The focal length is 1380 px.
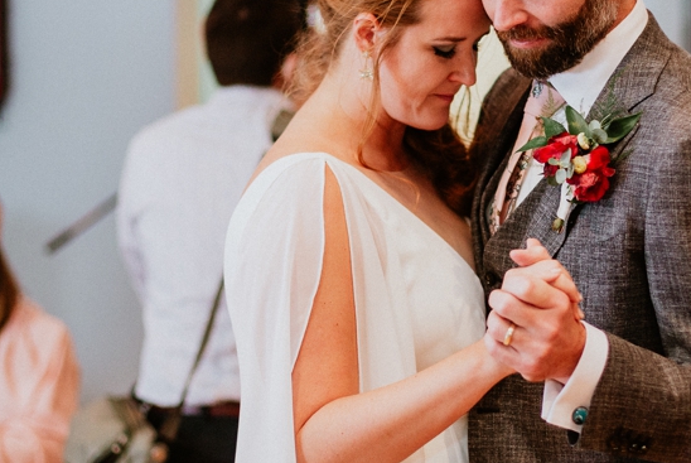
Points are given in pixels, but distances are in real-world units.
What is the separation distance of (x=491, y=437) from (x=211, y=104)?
5.81 feet

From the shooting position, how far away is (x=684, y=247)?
4.87ft

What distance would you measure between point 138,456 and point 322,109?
120 centimetres

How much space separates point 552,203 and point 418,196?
28 centimetres

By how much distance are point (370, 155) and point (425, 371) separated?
399 mm

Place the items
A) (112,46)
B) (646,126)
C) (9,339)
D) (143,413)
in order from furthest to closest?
(112,46) > (9,339) > (143,413) > (646,126)

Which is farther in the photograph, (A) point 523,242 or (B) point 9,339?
(B) point 9,339

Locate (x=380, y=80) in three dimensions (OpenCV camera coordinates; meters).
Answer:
(0.04, -0.20, 1.77)

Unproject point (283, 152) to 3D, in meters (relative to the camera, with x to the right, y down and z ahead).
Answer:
(-0.08, -0.10, 1.75)

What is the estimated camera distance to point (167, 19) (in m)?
5.68

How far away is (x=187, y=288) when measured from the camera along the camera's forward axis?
125 inches

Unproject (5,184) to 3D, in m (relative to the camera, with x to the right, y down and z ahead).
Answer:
(-1.51, -0.21, 6.20)

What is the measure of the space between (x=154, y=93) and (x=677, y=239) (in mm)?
4440

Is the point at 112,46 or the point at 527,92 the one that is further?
the point at 112,46

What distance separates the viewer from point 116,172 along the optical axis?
586 cm

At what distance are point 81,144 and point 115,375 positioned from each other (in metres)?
1.00

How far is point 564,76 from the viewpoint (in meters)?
1.70

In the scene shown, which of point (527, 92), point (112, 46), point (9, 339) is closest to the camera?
point (527, 92)

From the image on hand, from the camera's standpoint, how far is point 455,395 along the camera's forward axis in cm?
149

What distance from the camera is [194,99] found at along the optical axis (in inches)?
229

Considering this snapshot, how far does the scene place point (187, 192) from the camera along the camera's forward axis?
319 cm

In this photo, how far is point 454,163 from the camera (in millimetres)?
1954

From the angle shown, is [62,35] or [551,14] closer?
[551,14]
